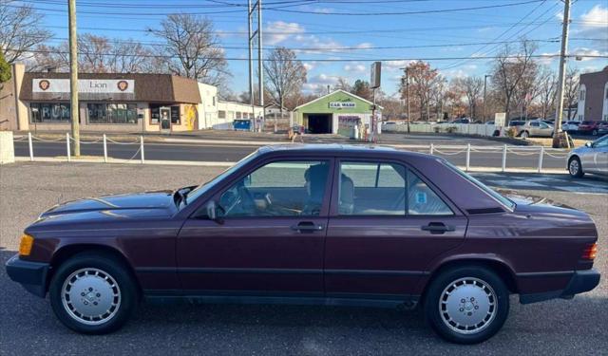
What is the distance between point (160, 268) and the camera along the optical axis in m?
3.21

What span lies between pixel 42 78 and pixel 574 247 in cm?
4784

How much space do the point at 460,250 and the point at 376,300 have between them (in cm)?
75

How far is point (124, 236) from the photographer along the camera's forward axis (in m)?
3.18

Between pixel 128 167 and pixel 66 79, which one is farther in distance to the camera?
pixel 66 79

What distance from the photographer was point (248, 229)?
3168mm

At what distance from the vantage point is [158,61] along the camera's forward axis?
242 feet

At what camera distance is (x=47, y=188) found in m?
9.79

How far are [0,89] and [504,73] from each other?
6631 centimetres

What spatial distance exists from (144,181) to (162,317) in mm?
8024

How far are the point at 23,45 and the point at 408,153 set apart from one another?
6561 cm

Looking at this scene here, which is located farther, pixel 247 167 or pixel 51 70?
pixel 51 70

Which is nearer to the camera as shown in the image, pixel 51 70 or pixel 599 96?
pixel 51 70

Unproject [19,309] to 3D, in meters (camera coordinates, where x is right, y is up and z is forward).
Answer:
(-2.53, -1.17, 3.67)

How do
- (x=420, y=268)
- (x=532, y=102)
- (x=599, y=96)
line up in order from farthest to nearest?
(x=532, y=102)
(x=599, y=96)
(x=420, y=268)

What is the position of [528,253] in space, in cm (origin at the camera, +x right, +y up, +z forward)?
(173, -59, 317)

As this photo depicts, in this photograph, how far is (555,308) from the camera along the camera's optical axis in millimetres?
3914

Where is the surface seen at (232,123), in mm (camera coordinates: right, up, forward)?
(-10504, 7930, 60375)

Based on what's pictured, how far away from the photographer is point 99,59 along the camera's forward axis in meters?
72.8

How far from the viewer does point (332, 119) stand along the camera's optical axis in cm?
5119

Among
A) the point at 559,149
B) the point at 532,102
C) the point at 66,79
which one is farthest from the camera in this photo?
the point at 532,102

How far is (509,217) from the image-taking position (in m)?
3.20

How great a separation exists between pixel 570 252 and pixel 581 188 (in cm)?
976
